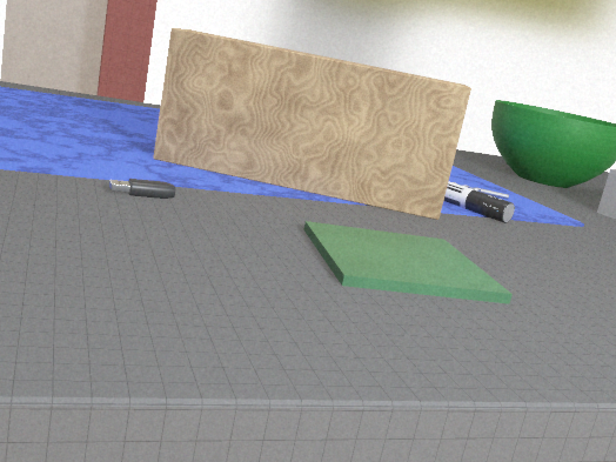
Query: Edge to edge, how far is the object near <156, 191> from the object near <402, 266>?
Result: 8.9cm
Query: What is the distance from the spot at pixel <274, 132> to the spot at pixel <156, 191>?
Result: 13.2cm
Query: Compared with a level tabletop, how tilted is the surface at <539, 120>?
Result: 88 deg
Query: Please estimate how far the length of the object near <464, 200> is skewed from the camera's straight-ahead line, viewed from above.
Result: 47 deg
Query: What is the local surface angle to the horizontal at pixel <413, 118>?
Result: 90 deg
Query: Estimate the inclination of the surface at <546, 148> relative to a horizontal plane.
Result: 68 deg
